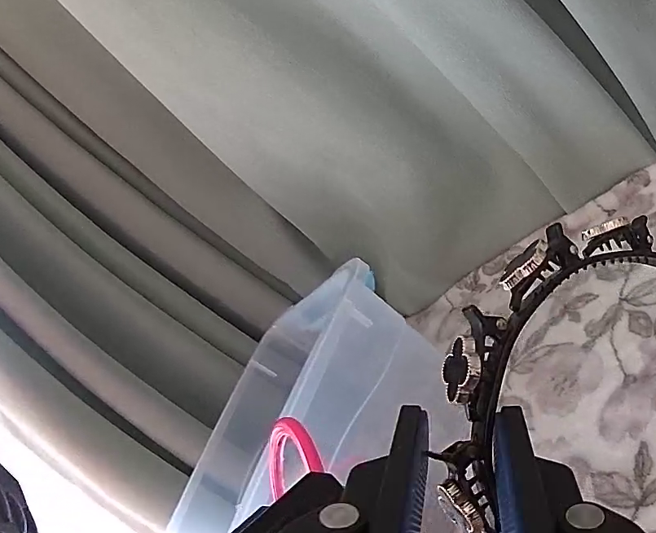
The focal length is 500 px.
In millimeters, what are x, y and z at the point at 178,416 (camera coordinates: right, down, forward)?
(-170, 158, 519)

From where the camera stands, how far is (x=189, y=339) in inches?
23.82

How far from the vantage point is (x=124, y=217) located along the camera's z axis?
0.61 meters

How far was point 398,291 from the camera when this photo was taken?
2.058 feet

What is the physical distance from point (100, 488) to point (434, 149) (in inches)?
19.13

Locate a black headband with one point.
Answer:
(495, 352)

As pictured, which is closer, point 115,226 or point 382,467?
point 382,467

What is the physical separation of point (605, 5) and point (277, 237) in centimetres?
44.7

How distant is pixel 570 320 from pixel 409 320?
0.29m

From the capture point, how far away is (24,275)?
516 millimetres

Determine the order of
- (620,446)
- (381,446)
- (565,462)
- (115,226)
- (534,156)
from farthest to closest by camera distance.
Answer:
(115,226) → (534,156) → (381,446) → (565,462) → (620,446)

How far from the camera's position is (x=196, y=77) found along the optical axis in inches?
18.13

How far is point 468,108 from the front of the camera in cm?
42.4

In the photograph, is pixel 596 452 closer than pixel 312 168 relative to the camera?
Yes

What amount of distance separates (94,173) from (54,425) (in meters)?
0.31

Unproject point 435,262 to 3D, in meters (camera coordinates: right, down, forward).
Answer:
(0.122, -0.005, 0.562)

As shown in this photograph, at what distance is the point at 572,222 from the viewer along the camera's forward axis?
0.44 m

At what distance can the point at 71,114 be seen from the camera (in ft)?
1.95
